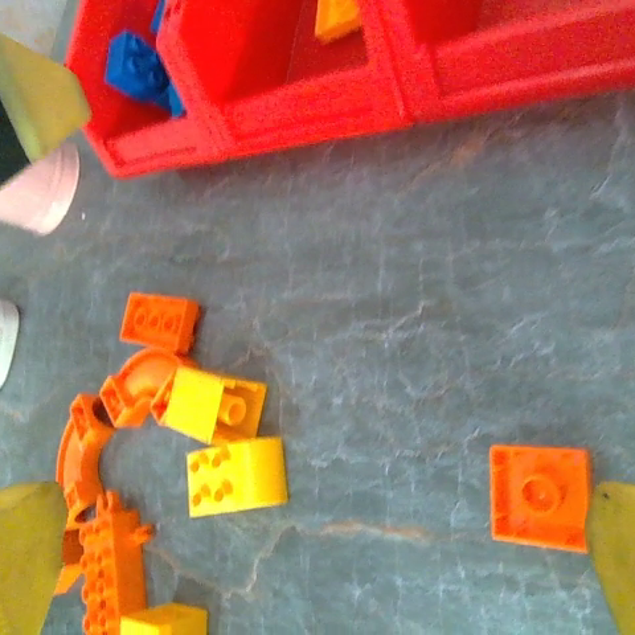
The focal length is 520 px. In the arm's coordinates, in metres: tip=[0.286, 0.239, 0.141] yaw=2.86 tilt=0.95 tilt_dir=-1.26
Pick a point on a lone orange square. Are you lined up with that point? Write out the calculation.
Lone orange square: at (540, 495)
Where the gripper would land, going straight down: (526, 488)
Error right in the picture ≈ 0.004 m
Error up in the picture ≈ -0.003 m
Picture right, in the arm's axes = (cos(yaw), sin(yaw)) = (cos(2.86), sin(2.86)) = (-0.961, 0.278)
Picture up, in the arm's axes = (-sin(yaw), cos(yaw)) = (-0.278, -0.961)
Move = error right × picture right + error up × picture up = 0.004 × (-0.961, 0.278) + (-0.003) × (-0.278, -0.961) = (-0.003, 0.004) m
Goal = tip + move = (0.286, 0.239) + (-0.003, 0.004) = (0.283, 0.243) m
Length of the move = √((-0.003)² + 0.004²) = 0.005 m
Lined up (within 0.02 m)? 0.005 < 0.02, so yes
